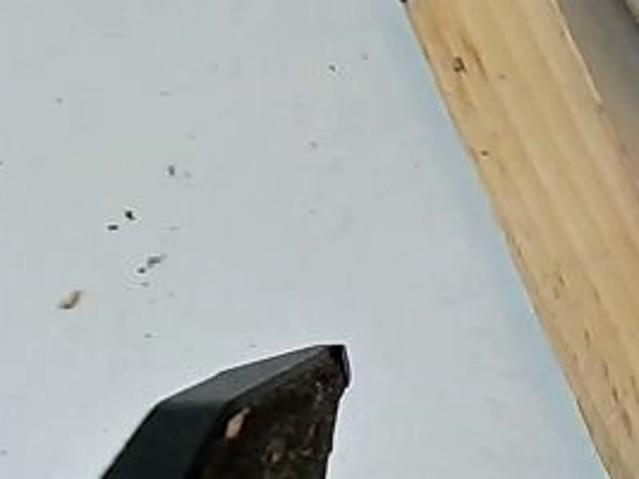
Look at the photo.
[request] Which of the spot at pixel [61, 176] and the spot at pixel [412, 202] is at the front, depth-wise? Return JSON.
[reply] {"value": "spot at pixel [412, 202]"}
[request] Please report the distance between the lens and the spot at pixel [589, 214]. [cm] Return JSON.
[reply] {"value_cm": 12.5}
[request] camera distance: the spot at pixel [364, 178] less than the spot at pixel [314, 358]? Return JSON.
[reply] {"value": false}
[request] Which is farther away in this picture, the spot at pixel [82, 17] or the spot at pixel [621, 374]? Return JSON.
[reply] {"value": "spot at pixel [82, 17]"}
